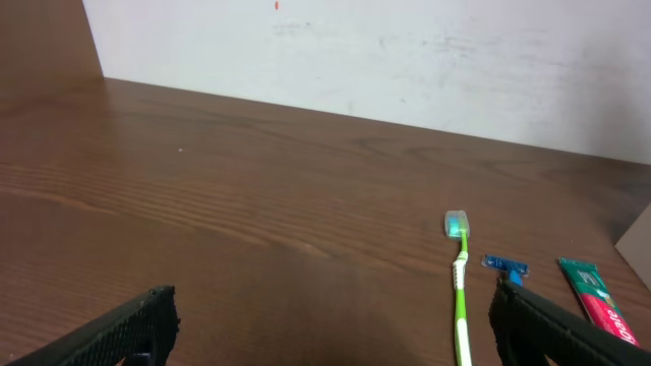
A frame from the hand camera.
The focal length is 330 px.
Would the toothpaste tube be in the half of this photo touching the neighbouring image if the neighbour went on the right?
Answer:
yes
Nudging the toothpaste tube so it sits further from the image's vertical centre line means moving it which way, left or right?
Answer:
right
